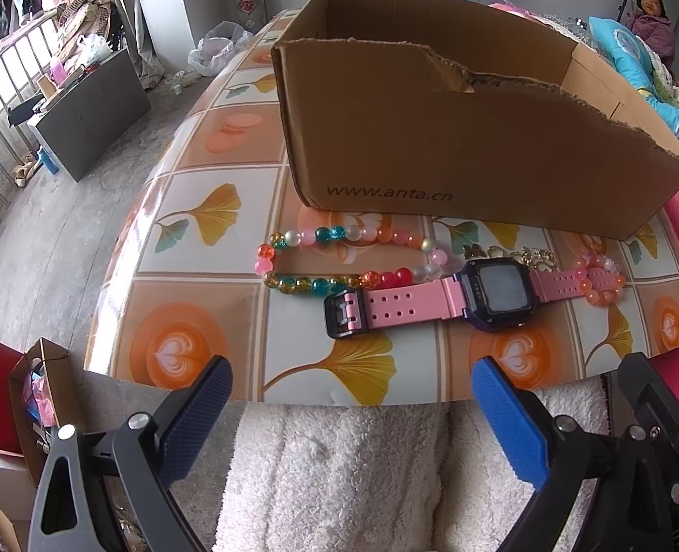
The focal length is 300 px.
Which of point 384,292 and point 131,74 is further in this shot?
point 131,74

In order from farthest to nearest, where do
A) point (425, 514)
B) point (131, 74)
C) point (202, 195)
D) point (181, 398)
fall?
point (131, 74) → point (202, 195) → point (425, 514) → point (181, 398)

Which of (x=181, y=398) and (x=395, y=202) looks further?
(x=395, y=202)

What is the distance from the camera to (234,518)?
0.456 feet

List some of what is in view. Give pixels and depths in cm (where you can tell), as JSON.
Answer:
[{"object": "orange-and-pink bead bracelet", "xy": [599, 294]}, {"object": "open cardboard box", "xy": [444, 146], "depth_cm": 14.2}, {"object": "pink-strapped digital watch", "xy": [444, 298], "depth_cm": 16.2}, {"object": "dark cabinet", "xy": [93, 112]}, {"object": "multicolour bead bracelet", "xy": [321, 236]}, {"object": "table", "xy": [202, 225], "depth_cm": 20.0}]

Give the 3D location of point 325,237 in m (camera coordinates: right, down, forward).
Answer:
(-0.009, -0.024, 0.187)

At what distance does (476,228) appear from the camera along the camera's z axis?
19.7cm

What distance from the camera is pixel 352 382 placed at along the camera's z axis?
0.507 feet

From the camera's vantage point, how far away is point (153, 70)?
1263 millimetres

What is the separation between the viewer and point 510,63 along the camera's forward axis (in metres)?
0.245

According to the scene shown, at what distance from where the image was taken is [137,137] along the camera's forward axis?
1.078 m

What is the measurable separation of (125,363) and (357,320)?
0.155 meters

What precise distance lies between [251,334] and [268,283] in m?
0.032

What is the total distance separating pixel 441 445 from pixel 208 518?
0.661 m

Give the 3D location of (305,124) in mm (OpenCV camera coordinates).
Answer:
(-18, -77, 137)

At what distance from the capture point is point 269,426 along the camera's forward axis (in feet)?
0.529

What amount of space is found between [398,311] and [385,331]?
1.4cm

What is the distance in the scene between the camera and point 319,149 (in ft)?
0.500
